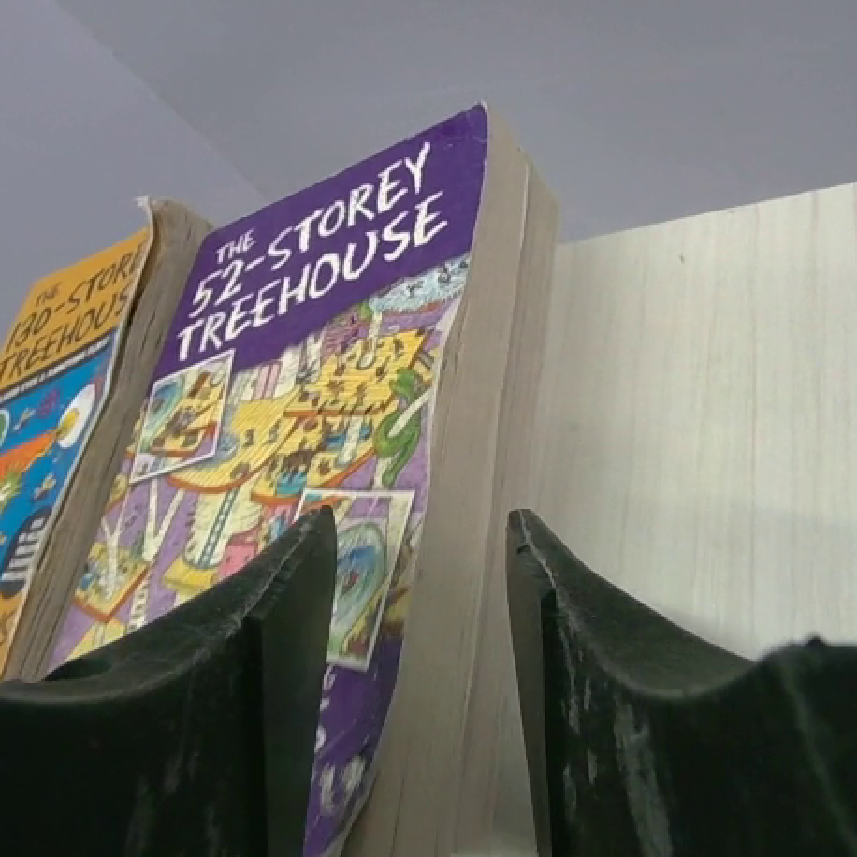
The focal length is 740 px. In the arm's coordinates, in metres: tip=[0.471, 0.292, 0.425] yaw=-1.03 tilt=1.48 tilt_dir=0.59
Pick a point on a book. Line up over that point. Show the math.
Book: at (319, 384)
Going straight down, the gripper lands at: (460, 559)
Offset right in the image ≈ -0.037 m
Offset up in the image ≈ 0.056 m
Image right, in the arm's axes = (cos(yaw), sin(yaw)) = (cos(-1.03), sin(-1.03)) = (0.515, -0.857)
Image up, in the arm's axes = (-sin(yaw), cos(yaw)) = (0.857, 0.515)
Move = offset right × image right + offset up × image up = -0.037 × (0.515, -0.857) + 0.056 × (0.857, 0.515) = (0.029, 0.061) m
Goal = tip + move = (0.471, 0.292) + (0.029, 0.061) = (0.500, 0.353) m
Distance to move = √(0.029² + 0.061²) = 0.068 m
Already lined up (within 0.02 m)? 0.068 ≥ 0.02, so no
